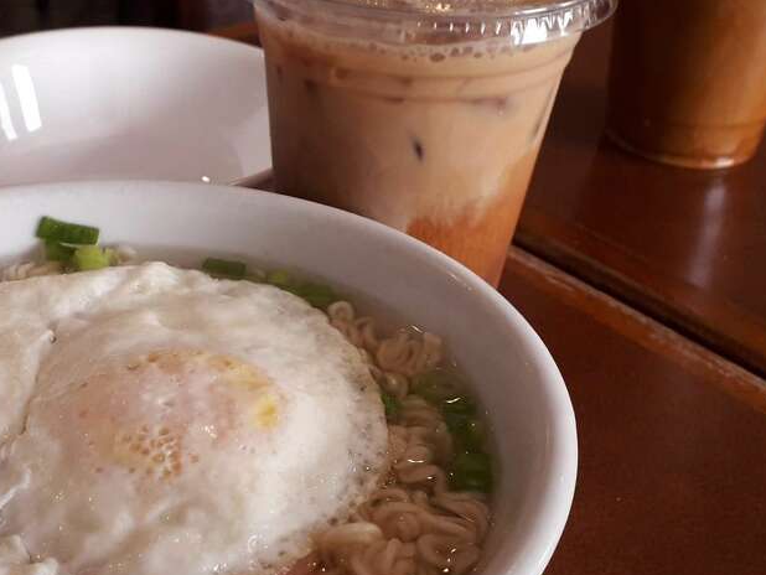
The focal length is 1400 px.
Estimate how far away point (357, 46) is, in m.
0.310
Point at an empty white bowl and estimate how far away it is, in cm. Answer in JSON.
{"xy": [84, 110], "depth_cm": 44.9}
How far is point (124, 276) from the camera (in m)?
0.327
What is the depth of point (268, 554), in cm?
27.1
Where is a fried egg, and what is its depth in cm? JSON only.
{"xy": [50, 449], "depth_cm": 28.1}
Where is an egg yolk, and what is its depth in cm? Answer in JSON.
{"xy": [169, 413], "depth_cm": 28.2}
